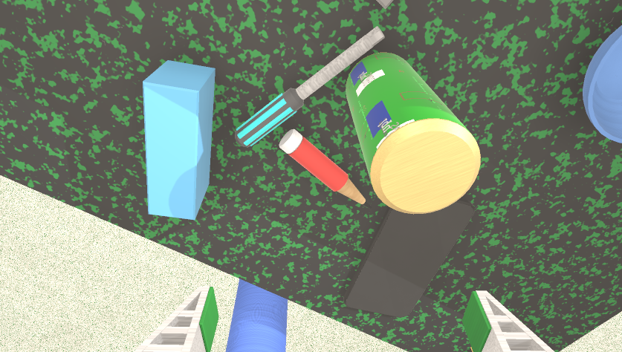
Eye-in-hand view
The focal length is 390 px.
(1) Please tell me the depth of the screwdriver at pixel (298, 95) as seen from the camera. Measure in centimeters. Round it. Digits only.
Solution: 29
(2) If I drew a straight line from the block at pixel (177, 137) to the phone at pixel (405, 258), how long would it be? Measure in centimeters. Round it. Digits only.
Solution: 24
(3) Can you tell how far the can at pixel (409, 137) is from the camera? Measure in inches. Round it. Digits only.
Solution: 7
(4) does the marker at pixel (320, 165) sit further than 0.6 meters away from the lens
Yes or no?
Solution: no
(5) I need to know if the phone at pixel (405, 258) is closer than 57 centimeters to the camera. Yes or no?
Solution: yes
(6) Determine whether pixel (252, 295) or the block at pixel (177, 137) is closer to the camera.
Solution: block at pixel (177, 137)
